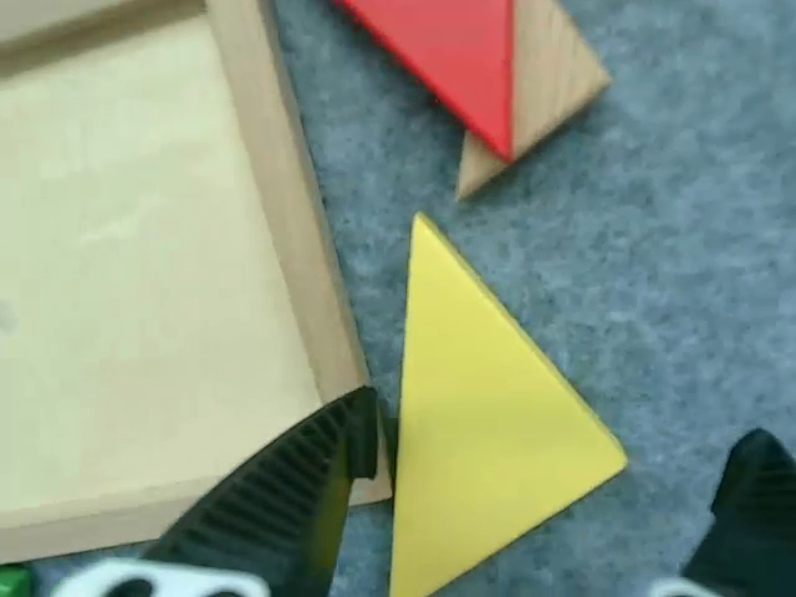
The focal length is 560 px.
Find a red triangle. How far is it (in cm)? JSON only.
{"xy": [454, 44], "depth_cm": 9.6}
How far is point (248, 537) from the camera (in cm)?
8.2
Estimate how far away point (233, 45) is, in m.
0.11
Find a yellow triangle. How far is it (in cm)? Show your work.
Position in the image: (501, 447)
Opposite edges: (401, 405), (595, 417)
Size in the image = √((595 - 401)² + (417 - 405)²) = 194 px
Real size ≈ 4.0 cm
Distance = focal length × real size / size in the image = 560 × 4.0 / 194 = 11.5 cm
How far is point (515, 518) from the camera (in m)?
0.12
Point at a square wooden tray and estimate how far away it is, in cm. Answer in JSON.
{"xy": [178, 322], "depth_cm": 12.8}
